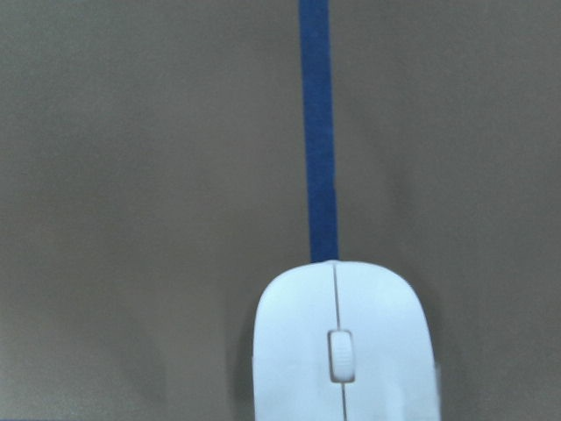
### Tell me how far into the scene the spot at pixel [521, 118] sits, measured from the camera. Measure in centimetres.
approximately 13.9 centimetres

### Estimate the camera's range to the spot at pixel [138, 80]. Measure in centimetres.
approximately 15.2 centimetres

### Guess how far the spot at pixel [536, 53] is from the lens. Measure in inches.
approximately 5.3 inches

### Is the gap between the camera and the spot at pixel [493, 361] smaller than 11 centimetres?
no

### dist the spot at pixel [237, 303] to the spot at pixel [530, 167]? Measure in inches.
approximately 4.6 inches

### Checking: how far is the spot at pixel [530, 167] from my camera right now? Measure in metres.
approximately 0.140 metres

